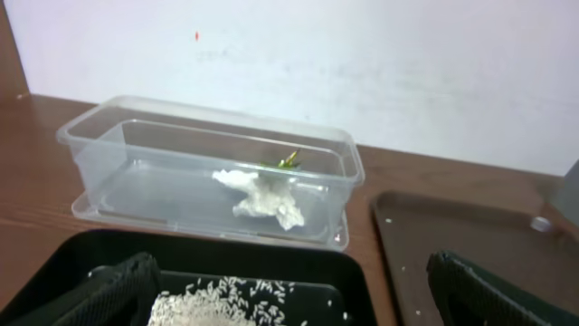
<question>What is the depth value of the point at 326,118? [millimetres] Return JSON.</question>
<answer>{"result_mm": 604}</answer>
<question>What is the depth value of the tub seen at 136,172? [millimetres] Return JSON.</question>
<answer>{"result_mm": 307}</answer>
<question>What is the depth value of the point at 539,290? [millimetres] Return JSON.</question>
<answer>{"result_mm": 344}</answer>
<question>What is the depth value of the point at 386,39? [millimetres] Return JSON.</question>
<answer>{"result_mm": 528}</answer>
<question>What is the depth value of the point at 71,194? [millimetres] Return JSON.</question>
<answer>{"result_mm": 367}</answer>
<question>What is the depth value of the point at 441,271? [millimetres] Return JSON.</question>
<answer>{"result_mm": 83}</answer>
